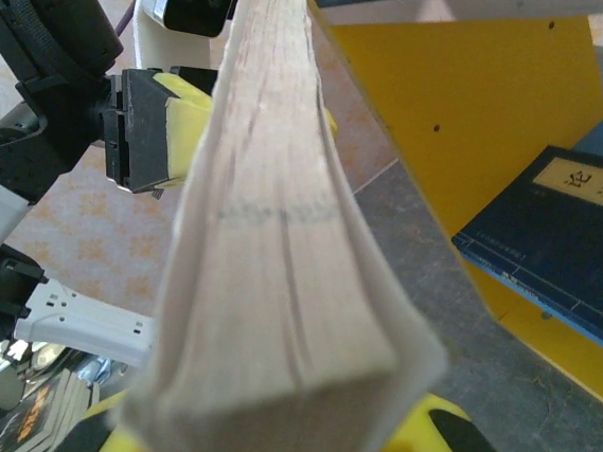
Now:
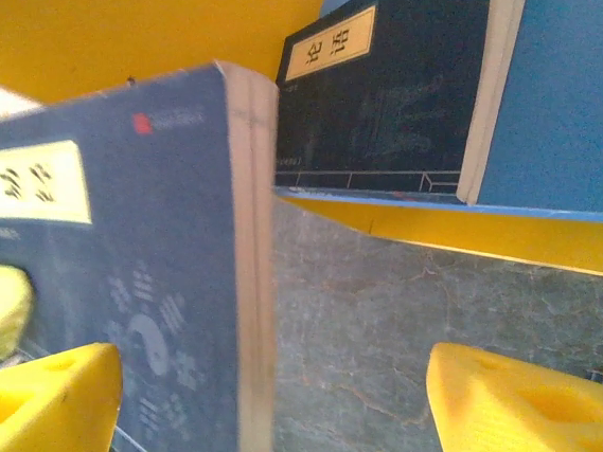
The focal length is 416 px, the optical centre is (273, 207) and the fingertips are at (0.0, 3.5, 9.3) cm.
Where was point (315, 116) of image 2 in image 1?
[558, 234]
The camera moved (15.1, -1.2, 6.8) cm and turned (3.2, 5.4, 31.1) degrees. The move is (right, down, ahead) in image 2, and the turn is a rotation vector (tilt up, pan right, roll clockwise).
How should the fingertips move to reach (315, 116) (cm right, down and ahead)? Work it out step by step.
In image 1: (558, 234)
Lens distortion: small
Corrected for the turn = (558, 234) rotated by (-3.2, -5.4, -31.1) degrees = (485, 122)
Shift in x = 485 − 315 = 170 px
Pixels from centre = 485 − 273 = 212 px
Depth = (focal length × move right − pixels from centre × move ahead) / shift = (416 × 15.1 − 212 × 6.8) / 170 = (6281.6 − 1441.6) / 170 = 4840 / 170 = 28.5 cm
Right of the camera = (x − centre x) × depth / focal length = (315 − 273) × 28.5 / 416 = 2.9 cm
Down from the camera = (y − centre y) × depth / focal length = (116 − 207) × 28.5 / 416 = -6.2 cm
Offset = (right, down, depth) − fingertips = (2.9, -6.2, 28.5) − (0.0, 3.5, 9.3) = (2.9, -9.7, 19.2) cm
Between the fingers? no
